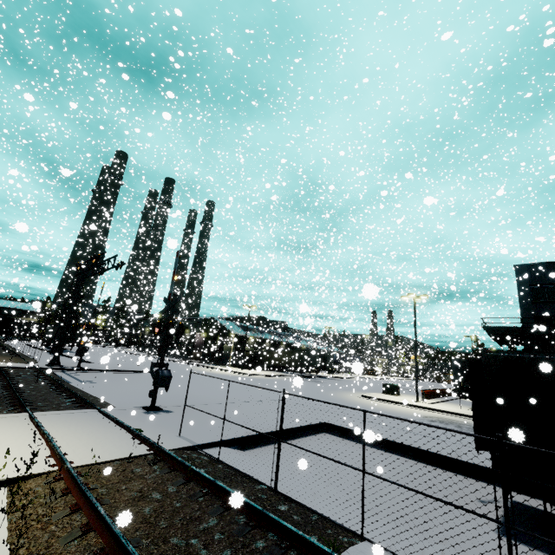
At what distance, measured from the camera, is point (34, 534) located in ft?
13.5

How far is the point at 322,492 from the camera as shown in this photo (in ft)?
21.2

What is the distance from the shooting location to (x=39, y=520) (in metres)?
4.41

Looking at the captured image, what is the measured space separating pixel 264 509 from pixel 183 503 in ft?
5.04

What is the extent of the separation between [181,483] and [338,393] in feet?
81.6

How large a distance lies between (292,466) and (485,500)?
5.42m

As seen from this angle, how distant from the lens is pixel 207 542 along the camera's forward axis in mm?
4223

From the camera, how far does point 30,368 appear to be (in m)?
21.0

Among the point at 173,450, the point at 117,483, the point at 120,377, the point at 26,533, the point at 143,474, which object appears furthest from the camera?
the point at 120,377

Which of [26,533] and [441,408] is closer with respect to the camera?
[26,533]

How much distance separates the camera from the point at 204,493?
554 cm

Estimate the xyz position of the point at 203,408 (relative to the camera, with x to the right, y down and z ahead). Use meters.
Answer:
(-3.59, 6.31, 13.42)

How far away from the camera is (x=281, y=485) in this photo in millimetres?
6625

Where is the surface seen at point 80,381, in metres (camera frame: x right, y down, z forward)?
(-13.14, 6.96, 18.48)

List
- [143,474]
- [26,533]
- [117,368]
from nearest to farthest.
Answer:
[26,533] < [143,474] < [117,368]

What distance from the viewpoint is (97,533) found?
4.11 m

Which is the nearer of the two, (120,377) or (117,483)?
(117,483)

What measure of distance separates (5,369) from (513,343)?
54.3 metres

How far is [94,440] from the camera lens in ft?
25.3

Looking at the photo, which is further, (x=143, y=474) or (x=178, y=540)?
(x=143, y=474)

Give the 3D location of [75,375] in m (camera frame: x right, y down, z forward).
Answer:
(-15.21, 7.39, 20.84)

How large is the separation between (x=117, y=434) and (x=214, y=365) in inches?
1561

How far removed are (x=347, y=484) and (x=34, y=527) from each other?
692 cm
